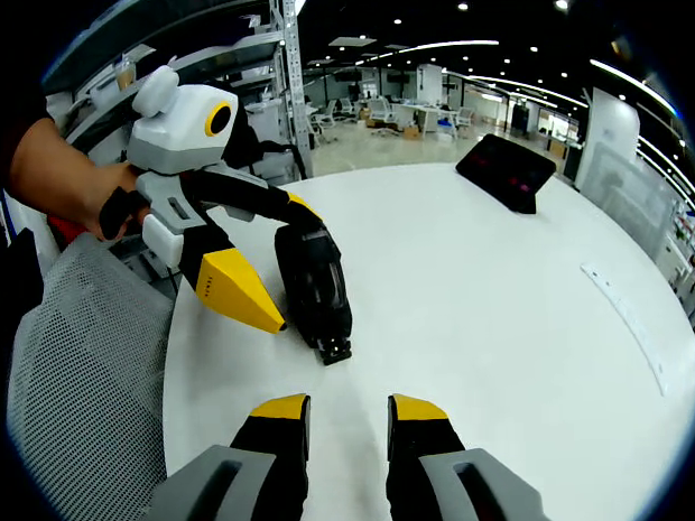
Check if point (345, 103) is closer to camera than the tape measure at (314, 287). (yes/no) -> no
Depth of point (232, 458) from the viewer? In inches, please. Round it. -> 2in or so.
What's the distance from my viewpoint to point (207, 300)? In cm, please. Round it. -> The depth is 10cm.
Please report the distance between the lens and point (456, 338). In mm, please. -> It's 188mm away.
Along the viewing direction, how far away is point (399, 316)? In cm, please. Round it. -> Roughly 21cm.
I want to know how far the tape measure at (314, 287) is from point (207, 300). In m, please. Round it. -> 0.08m or so.
